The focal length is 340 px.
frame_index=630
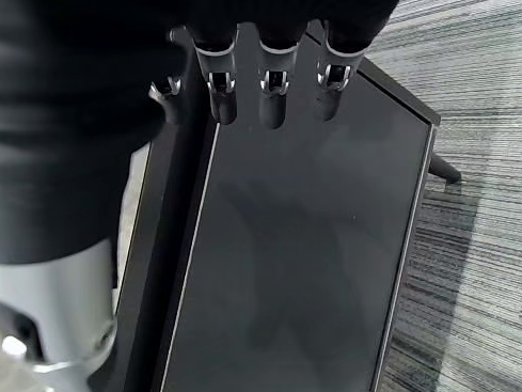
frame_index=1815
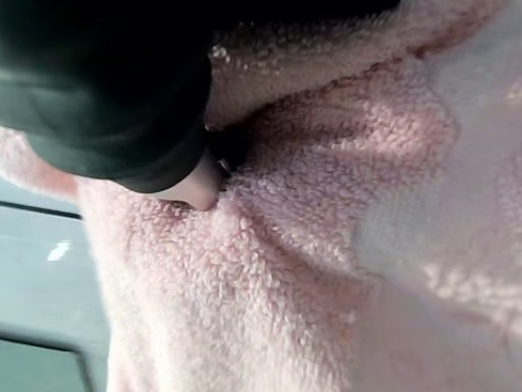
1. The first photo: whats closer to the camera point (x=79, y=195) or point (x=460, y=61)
Point (x=79, y=195) is in front.
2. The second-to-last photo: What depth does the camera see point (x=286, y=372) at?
It's 33.7 centimeters away.
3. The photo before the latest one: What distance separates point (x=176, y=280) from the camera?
Roughly 24.5 centimeters.
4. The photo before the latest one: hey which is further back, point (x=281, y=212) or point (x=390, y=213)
Point (x=390, y=213) lies farther out.
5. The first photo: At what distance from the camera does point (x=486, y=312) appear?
Point (x=486, y=312) sits about 55.8 centimeters away.
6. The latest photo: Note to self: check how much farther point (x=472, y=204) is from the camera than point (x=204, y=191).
I'd say 3.1 centimeters.
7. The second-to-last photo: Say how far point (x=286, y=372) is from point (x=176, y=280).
Looks like 17.1 centimeters.
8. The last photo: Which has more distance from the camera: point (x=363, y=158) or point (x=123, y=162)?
The more distant is point (x=363, y=158).
